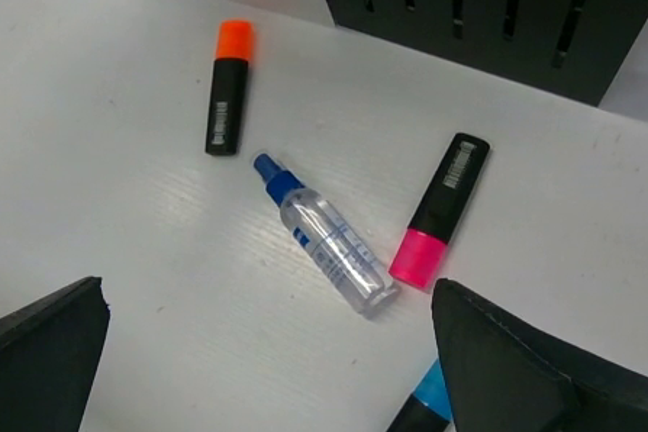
- distance the pink highlighter at (439, 212) and the blue highlighter at (424, 418)
Give it in mm. A rough figure will do.
- 125 millimetres
- I'd like the real length of the pink highlighter at (439, 212), please. Give it in mm. A rough figure will do.
- 103 millimetres
- The blue highlighter at (424, 418) — depth (mm)? A rough figure will do.
- 333 millimetres
